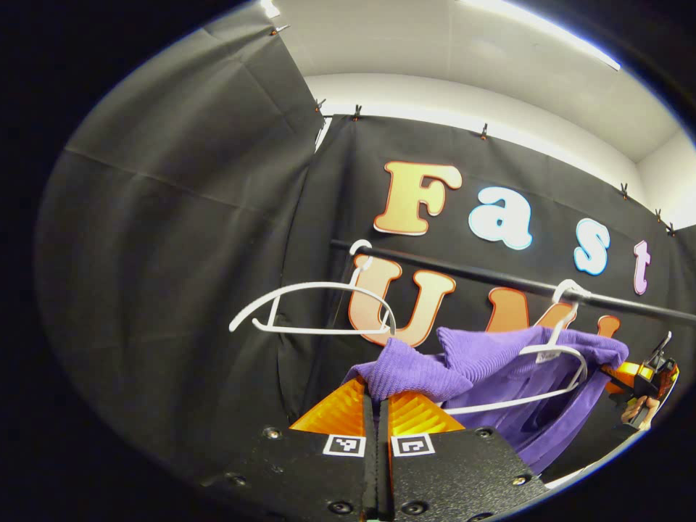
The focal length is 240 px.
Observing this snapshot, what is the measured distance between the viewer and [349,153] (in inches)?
32.96

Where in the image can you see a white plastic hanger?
[570, 353]

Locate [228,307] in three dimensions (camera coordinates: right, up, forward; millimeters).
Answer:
(-361, -151, 616)

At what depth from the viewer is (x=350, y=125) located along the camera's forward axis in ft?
2.82

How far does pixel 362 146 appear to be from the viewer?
2.685 feet

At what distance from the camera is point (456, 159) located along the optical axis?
69.2 centimetres

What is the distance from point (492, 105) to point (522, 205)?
581 millimetres

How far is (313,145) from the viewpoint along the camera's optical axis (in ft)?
2.86

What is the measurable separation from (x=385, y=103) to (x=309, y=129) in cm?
39.9

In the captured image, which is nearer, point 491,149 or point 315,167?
point 491,149

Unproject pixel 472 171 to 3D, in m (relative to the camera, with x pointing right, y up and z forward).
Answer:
(0.420, 0.361, 0.665)

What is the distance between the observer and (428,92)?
72.2 cm

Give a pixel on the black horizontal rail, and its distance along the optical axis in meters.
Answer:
(495, 279), 0.241 meters

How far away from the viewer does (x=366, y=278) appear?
0.70 metres

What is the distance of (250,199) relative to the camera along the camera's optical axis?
638 mm

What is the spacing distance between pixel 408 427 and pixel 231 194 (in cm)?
67.2

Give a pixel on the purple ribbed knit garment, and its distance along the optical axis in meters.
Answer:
[495, 362], 0.139 meters

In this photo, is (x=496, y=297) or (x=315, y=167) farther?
(x=315, y=167)

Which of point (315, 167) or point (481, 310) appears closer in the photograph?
point (481, 310)

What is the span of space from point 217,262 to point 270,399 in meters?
0.70
